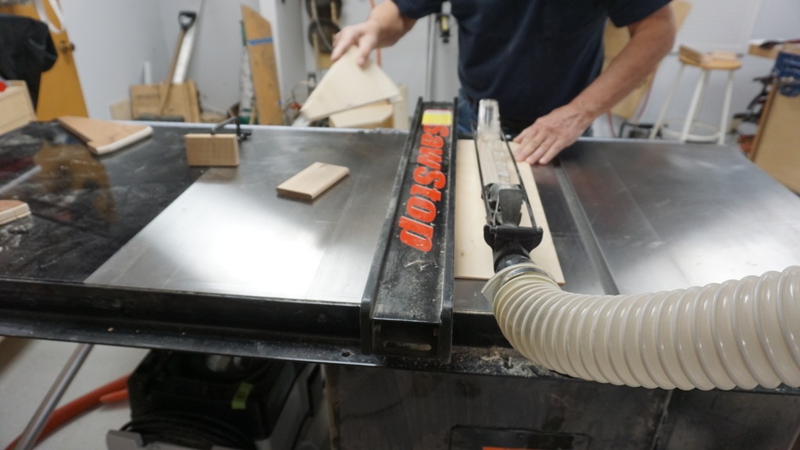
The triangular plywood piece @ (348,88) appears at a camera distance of 126.5 centimeters.
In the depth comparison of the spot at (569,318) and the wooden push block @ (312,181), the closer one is the spot at (569,318).
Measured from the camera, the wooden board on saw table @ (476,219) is 102.4 centimeters away.
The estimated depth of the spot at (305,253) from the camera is 92.8 centimeters.
